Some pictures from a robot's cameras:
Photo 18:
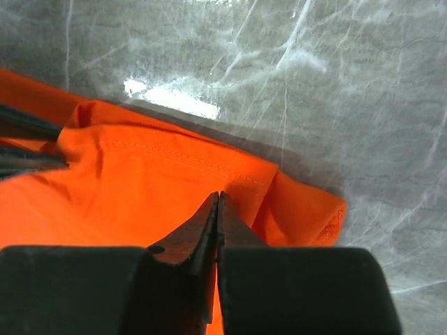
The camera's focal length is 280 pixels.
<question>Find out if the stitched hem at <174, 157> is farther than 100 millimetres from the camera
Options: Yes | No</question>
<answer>Yes</answer>
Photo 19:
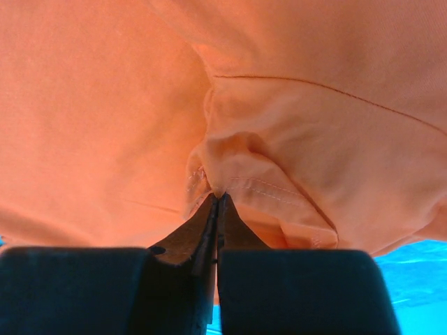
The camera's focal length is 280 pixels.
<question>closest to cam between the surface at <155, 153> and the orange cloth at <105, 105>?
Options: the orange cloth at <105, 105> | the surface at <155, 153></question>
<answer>the orange cloth at <105, 105></answer>
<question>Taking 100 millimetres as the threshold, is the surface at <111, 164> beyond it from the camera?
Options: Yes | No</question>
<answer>Yes</answer>
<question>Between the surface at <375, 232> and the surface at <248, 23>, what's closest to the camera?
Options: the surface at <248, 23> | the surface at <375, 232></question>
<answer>the surface at <248, 23></answer>
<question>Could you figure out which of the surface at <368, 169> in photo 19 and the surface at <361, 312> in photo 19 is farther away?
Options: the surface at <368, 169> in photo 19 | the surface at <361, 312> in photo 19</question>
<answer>the surface at <368, 169> in photo 19</answer>
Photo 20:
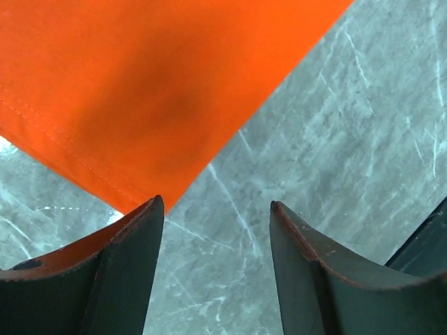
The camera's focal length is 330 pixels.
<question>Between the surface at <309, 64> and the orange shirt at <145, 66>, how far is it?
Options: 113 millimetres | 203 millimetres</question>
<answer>113 millimetres</answer>
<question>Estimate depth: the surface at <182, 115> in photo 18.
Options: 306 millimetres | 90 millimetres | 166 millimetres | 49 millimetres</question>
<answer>166 millimetres</answer>
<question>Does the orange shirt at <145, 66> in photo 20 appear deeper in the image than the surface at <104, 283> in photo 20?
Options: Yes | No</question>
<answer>Yes</answer>
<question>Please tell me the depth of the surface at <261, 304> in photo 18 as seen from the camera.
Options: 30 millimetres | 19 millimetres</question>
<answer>30 millimetres</answer>
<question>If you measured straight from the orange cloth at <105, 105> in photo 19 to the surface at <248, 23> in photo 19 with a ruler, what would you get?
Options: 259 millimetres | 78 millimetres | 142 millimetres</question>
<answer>78 millimetres</answer>
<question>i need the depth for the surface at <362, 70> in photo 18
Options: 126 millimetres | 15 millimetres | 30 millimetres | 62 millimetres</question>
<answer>126 millimetres</answer>
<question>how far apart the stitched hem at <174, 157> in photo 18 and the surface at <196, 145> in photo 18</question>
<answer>17 millimetres</answer>
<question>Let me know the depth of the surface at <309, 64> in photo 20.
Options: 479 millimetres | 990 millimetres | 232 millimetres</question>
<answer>232 millimetres</answer>
